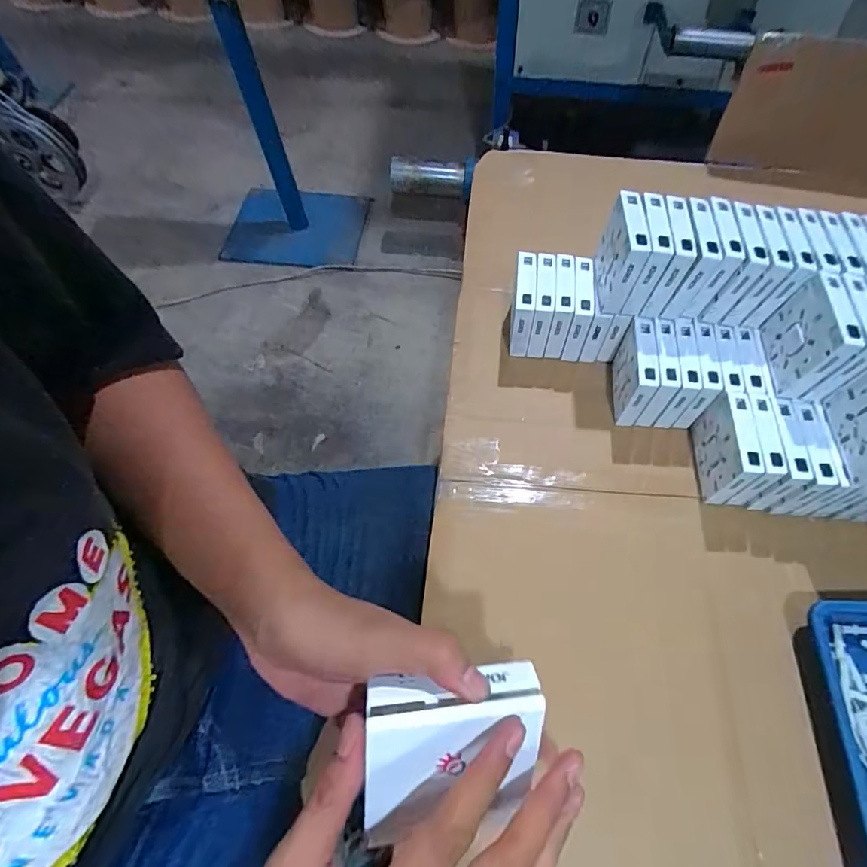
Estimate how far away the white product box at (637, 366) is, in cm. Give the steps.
Endpoints: (635, 319), (635, 424)
True size ≈ 11.6 cm
Size in the image = 424 − 319 = 105 px
Focal length ≈ 480 px
Distance from the camera = focal length × true size ÷ size in the image = 480 × 11.6 ÷ 105 = 53.0 cm
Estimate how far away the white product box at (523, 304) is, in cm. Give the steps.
Endpoints: (530, 252), (516, 357)
True size ≈ 12.5 cm
Size in the image = √((530 − 516)² + (357 − 252)²) = 106 px
Distance from the camera = focal length × true size ÷ size in the image = 480 × 12.5 ÷ 106 = 56.6 cm
